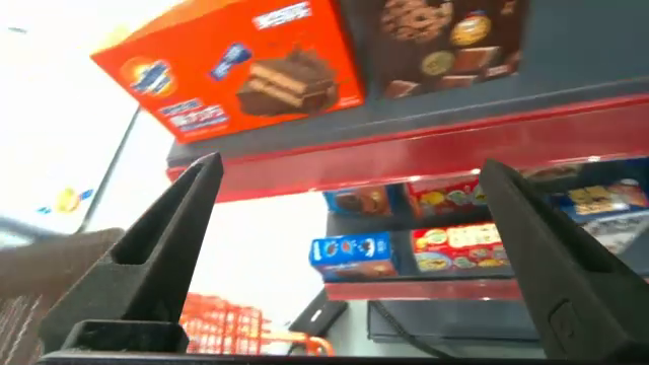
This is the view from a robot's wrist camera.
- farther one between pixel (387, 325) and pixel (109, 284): pixel (387, 325)
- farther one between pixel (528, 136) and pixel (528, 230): pixel (528, 136)
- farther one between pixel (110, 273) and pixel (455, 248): pixel (455, 248)
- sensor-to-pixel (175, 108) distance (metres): 0.217
